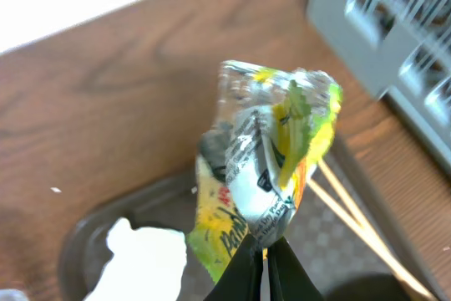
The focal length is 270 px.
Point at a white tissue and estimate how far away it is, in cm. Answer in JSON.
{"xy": [143, 271], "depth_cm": 23.5}
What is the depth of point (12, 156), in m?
0.29
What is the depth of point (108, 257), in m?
0.25
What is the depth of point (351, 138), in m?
0.31
